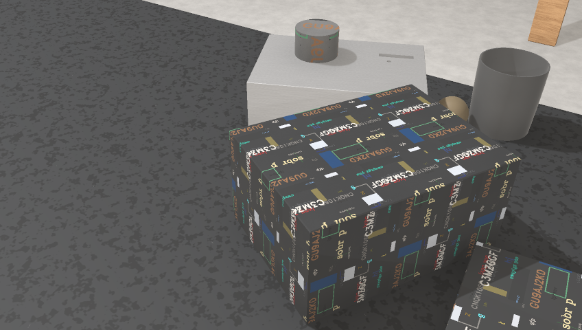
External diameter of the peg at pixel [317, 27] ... 0.050 m
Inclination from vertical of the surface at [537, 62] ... 0 degrees
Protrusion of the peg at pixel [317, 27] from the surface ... 0.032 m
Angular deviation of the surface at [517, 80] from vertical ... 0 degrees
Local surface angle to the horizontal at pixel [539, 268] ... 0 degrees
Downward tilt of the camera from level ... 36 degrees
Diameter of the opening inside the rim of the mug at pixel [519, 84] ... 0.073 m
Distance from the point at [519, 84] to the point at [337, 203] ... 0.314 m
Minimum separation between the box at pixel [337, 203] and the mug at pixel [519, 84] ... 0.116 m
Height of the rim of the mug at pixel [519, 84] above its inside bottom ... 0.078 m
